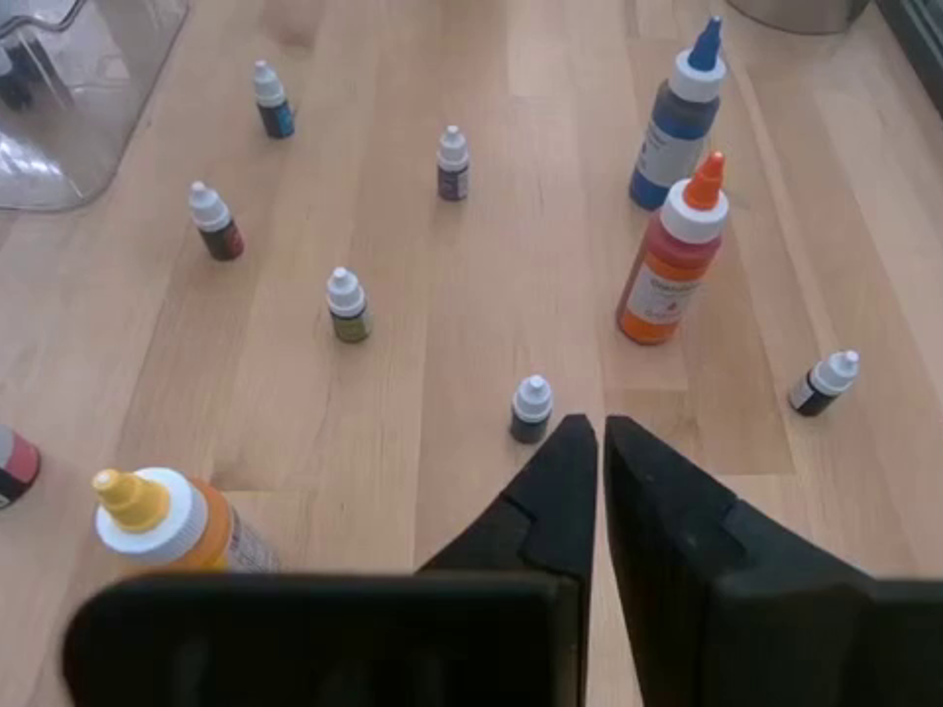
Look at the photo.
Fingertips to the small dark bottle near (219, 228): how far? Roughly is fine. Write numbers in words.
Thirty centimetres.

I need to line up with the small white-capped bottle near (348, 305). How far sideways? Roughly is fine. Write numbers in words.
Left by ten centimetres.

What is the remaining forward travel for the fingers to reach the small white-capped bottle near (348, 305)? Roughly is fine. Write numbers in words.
Twenty centimetres.

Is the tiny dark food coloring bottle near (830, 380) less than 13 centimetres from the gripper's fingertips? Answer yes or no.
No.

